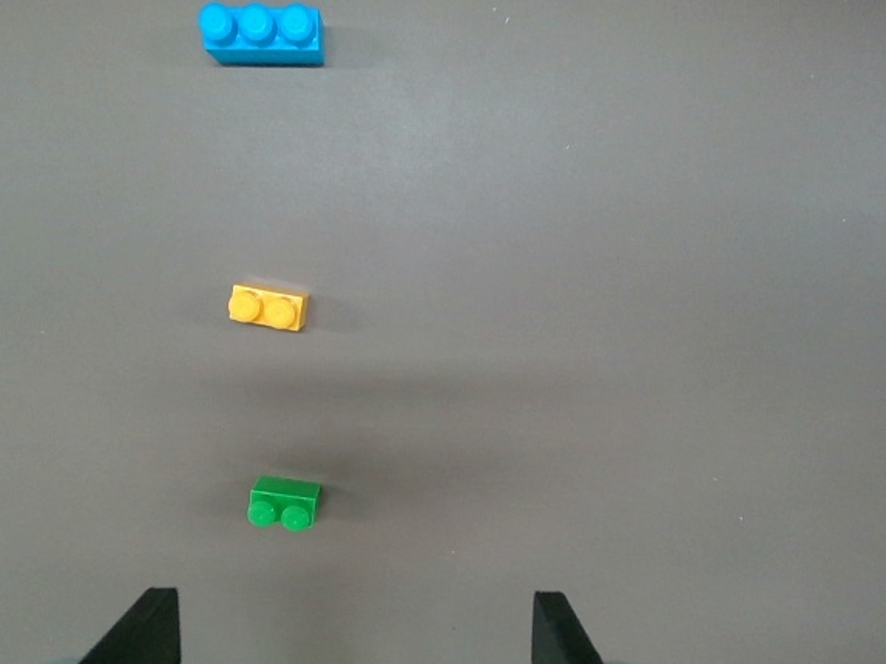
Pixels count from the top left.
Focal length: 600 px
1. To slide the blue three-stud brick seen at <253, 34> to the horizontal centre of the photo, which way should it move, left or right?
right
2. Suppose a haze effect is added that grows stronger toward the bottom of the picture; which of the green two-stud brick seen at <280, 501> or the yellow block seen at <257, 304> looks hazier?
the green two-stud brick
